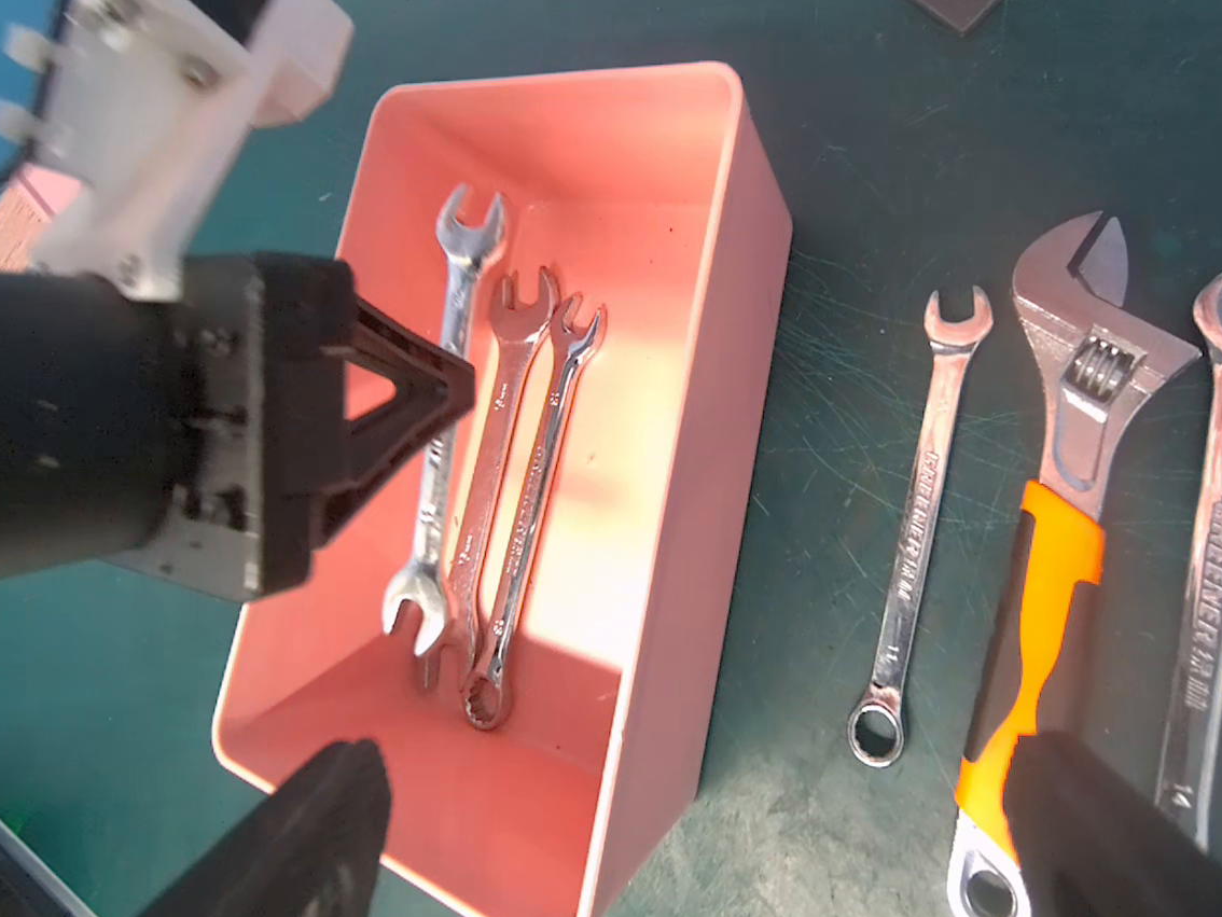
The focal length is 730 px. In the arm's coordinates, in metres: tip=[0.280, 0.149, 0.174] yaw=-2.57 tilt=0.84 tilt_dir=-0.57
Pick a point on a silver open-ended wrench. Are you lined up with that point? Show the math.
Silver open-ended wrench: at (878, 716)
Where the gripper would land, going straight down: (889, 694)
Gap right in the image ≈ -0.004 m
Gap up in the image ≈ -0.007 m
Image right, in the arm's axes = (cos(yaw), sin(yaw)) = (cos(-2.57), sin(-2.57)) = (-0.841, -0.541)
Image up, in the arm's axes = (-sin(yaw), cos(yaw)) = (0.541, -0.841)
Move = gap right · image right + gap up · image up = -0.004 · (-0.841, -0.541) + (-0.007) · (0.541, -0.841) = (0.000, 0.008) m
New position = tip + move = (0.280, 0.149) + (0.000, 0.008) = (0.280, 0.157) m
Distance to move = √(0.000² + 0.008²) = 0.008 m
Lined up (within 0.02 m)? 0.008 < 0.02, so yes
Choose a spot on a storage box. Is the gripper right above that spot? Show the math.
Storage box: at (627, 163)
Where the gripper would land, going straight down: (889, 694)
Gap right in the image ≈ -0.080 m
Gap up in the image ≈ 0.181 m
Image right, in the arm's axes = (cos(yaw), sin(yaw)) = (cos(-2.57), sin(-2.57)) = (-0.841, -0.541)
Image up, in the arm's axes = (-sin(yaw), cos(yaw)) = (0.541, -0.841)
Move = gap right · image right + gap up · image up = -0.080 · (-0.841, -0.541) + 0.181 · (0.541, -0.841) = (0.165, -0.109) m
New position = tip + move = (0.280, 0.149) + (0.165, -0.109) = (0.445, 0.040) m
Distance to move = √(0.165² + (-0.109)²) = 0.198 m
Lined up (within 0.02 m)? 0.198 ≥ 0.02, so no
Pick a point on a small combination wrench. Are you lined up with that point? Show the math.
Small combination wrench: at (569, 343)
Where the gripper would land, going straight down: (889, 694)
Gap right in the image ≈ -0.127 m
Gap up in the image ≈ 0.130 m
Image right, in the arm's axes = (cos(yaw), sin(yaw)) = (cos(-2.57), sin(-2.57)) = (-0.841, -0.541)
Image up, in the arm's axes = (-sin(yaw), cos(yaw)) = (0.541, -0.841)
Move = gap right · image right + gap up · image up = -0.127 · (-0.841, -0.541) + 0.130 · (0.541, -0.841) = (0.177, -0.041) m
New position = tip + move = (0.280, 0.149) + (0.177, -0.041) = (0.457, 0.108) m
Distance to move = √(0.177² + (-0.041)²) = 0.182 m
Lined up (within 0.02 m)? 0.182 ≥ 0.02, so no
